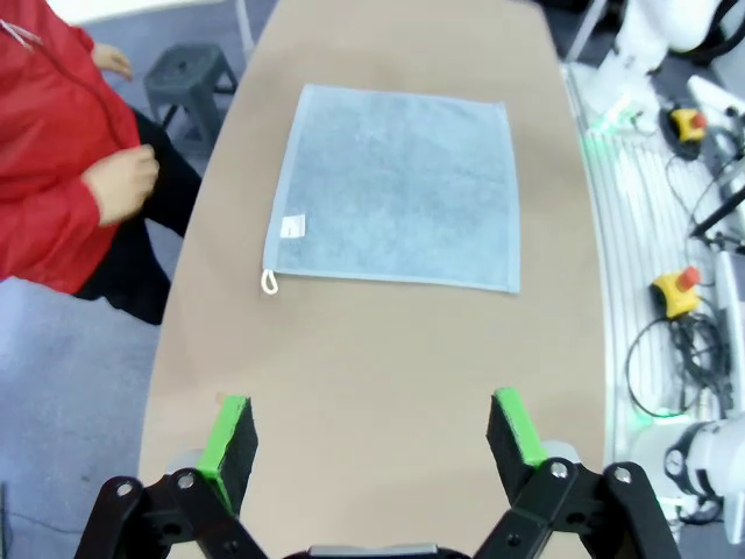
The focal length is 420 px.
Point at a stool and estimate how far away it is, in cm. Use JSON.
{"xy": [184, 76], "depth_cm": 127.4}
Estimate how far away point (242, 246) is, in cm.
55.2
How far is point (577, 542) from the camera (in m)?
0.43
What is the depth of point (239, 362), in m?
0.50
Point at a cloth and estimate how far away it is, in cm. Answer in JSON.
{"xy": [397, 191], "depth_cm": 59.0}
